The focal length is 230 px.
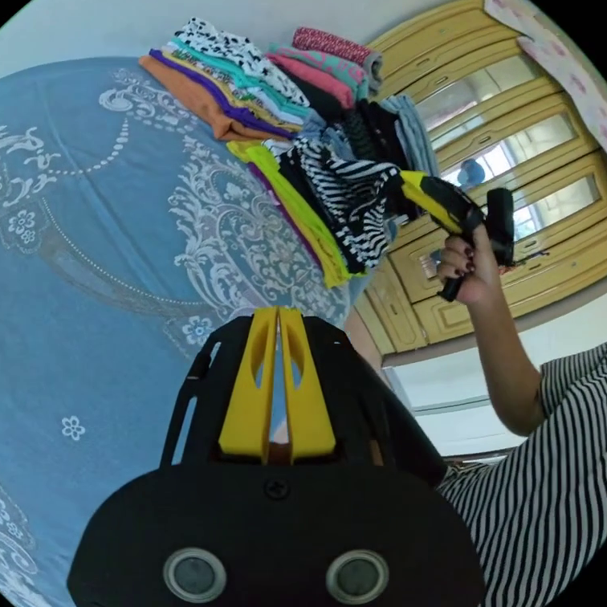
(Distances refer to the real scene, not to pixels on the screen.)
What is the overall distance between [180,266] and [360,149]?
3.904 ft

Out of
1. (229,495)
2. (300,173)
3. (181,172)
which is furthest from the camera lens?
(300,173)

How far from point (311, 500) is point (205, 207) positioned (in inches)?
25.77

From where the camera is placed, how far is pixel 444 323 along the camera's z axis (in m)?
2.25

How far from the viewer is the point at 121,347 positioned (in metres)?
0.31

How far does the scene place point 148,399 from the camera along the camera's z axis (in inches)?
12.30

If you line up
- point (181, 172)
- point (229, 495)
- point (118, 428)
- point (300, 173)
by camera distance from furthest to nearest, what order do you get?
point (300, 173) → point (181, 172) → point (118, 428) → point (229, 495)

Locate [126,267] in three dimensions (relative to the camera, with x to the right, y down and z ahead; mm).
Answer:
(-354, -79, 365)

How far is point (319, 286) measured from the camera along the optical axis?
737 mm

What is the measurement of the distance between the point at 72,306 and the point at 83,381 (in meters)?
0.14

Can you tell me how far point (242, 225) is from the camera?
2.058 ft

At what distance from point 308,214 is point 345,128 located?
85.6 centimetres

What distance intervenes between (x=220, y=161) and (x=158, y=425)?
76.5cm

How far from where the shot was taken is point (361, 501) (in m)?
0.04

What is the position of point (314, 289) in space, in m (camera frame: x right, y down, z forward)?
(0.035, -0.045, 0.717)

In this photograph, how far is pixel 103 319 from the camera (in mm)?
303

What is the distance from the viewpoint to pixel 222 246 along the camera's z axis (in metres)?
0.55

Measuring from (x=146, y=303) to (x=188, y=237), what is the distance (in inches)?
7.84

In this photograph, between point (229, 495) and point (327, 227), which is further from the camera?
point (327, 227)

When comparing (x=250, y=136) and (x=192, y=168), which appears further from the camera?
(x=250, y=136)

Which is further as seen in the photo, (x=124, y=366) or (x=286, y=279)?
(x=286, y=279)

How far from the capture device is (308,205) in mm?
730

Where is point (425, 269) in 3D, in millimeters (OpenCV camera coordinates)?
(1217, -346, 2076)
